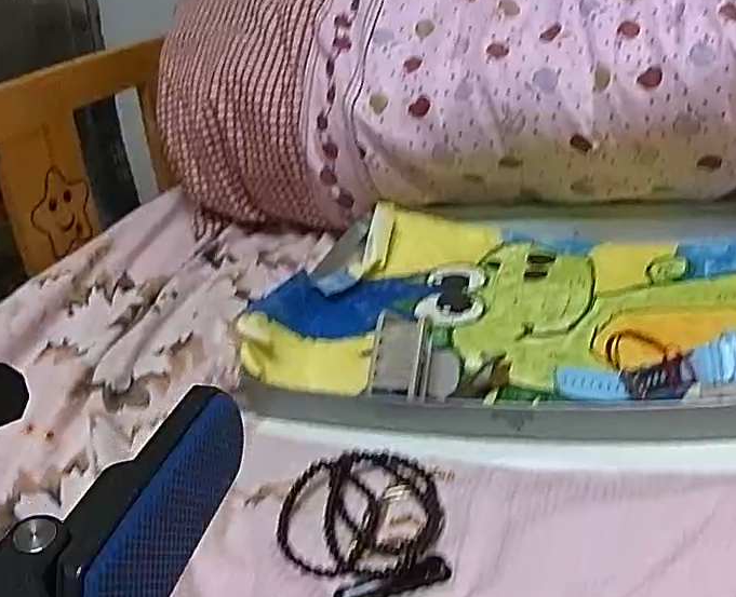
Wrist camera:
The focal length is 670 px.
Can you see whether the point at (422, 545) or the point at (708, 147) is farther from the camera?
point at (708, 147)
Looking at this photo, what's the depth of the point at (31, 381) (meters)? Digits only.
0.507
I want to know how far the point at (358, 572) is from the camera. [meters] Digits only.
0.307
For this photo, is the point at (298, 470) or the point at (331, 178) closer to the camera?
point at (298, 470)
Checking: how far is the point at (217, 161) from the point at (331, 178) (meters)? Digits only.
0.146
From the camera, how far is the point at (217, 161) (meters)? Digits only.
0.663
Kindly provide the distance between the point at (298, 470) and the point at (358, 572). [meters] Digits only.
0.091
